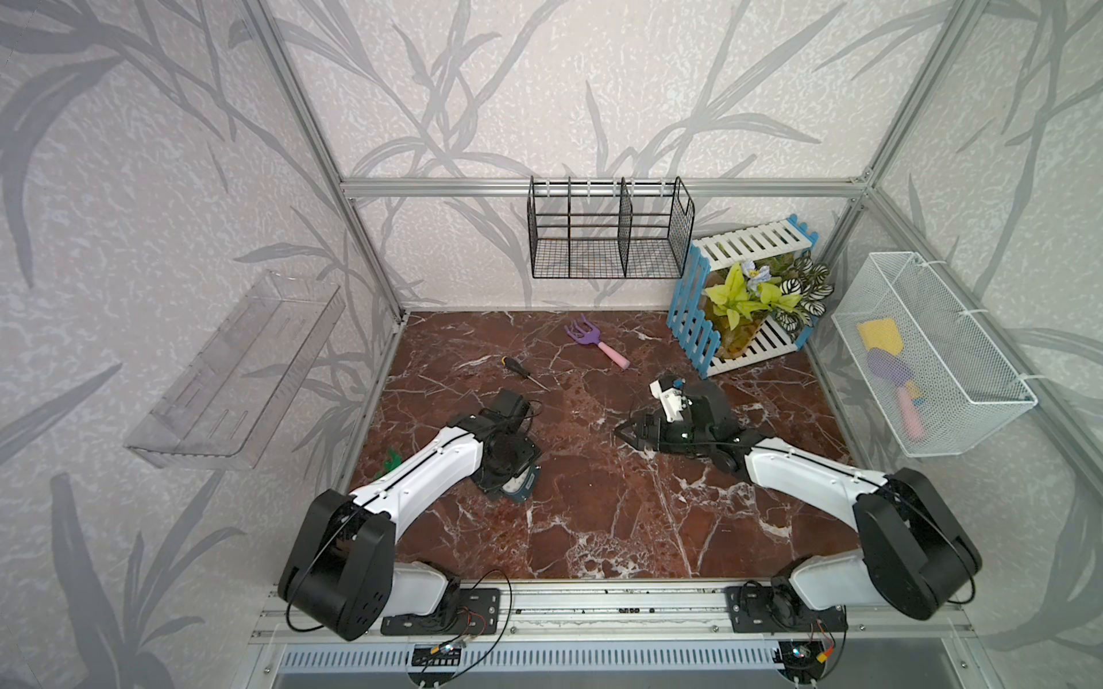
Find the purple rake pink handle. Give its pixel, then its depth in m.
(588, 333), 1.181 m
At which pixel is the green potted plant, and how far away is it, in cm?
(787, 291), 89.9 cm
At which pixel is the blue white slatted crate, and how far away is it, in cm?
(691, 316), 105.3 cm
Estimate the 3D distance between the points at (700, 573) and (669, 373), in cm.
46.8
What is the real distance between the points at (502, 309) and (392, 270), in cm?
31.6
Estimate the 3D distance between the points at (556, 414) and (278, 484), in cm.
56.5
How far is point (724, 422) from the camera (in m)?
0.696
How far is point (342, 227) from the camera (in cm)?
100.3
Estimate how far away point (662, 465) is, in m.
0.932
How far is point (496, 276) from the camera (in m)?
1.184
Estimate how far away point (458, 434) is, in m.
0.588
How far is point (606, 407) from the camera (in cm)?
102.6
